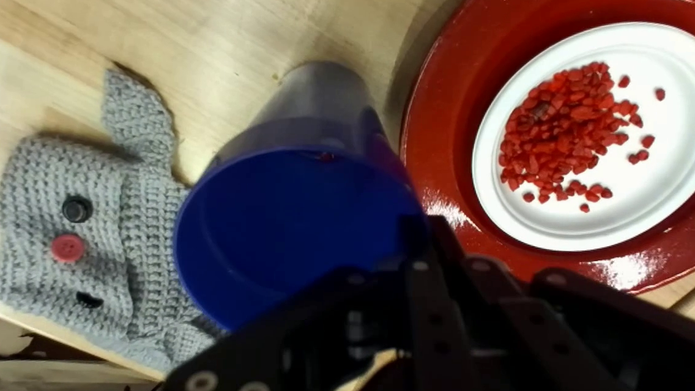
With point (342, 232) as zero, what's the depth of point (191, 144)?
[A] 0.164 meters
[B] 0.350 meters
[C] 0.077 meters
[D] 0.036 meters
[C]

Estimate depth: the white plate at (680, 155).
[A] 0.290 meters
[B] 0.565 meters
[A]

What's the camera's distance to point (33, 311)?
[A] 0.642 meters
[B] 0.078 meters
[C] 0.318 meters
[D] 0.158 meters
[C]

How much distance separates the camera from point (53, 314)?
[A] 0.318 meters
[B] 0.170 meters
[A]

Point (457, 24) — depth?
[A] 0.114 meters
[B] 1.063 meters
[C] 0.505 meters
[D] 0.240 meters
[D]

